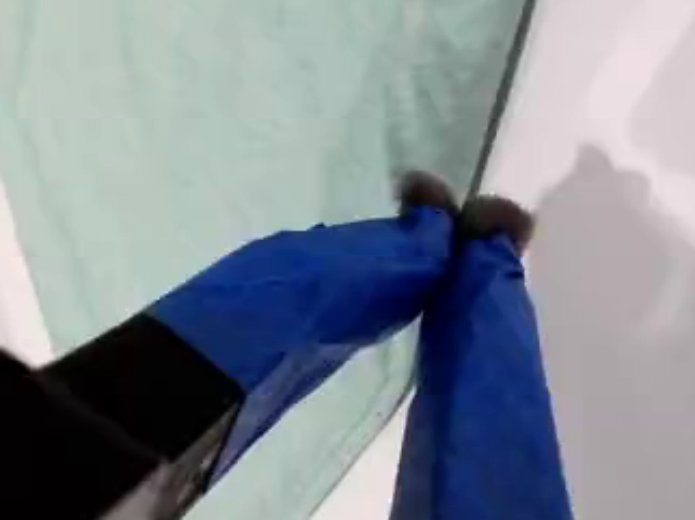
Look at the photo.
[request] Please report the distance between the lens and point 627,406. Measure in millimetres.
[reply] 170mm
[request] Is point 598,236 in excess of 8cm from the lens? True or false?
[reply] true
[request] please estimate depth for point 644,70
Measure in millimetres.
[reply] 170mm
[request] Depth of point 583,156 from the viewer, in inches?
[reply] 7.0in
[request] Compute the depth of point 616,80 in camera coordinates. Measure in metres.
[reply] 0.174m
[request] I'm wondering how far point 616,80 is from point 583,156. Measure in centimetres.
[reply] 1.3cm
